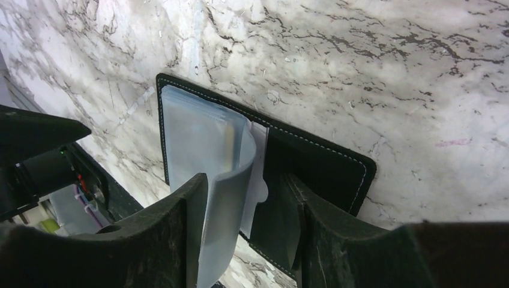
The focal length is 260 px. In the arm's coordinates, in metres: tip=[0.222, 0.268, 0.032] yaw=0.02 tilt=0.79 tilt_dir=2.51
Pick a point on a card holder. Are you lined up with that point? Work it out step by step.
Card holder: at (333, 169)
Going straight down, the gripper lands at: (244, 177)
Offset right in the image: about 0.044 m
Offset up in the image: about 0.013 m
Image right, in the arm's axes = (cos(yaw), sin(yaw)) = (cos(0.02), sin(0.02)) = (1.000, 0.020)
Image up, in the arm's axes = (-sin(yaw), cos(yaw)) = (-0.020, 1.000)
Move = offset right * image right + offset up * image up = 0.044 * (1.000, 0.020) + 0.013 * (-0.020, 1.000) = (0.044, 0.014) m
Goal = tip + move = (0.222, 0.268) + (0.044, 0.014) = (0.266, 0.282) m
Length of the move = sqrt(0.044^2 + 0.014^2) = 0.046 m
Lined up (within 0.02 m)? 0.046 >= 0.02, so no
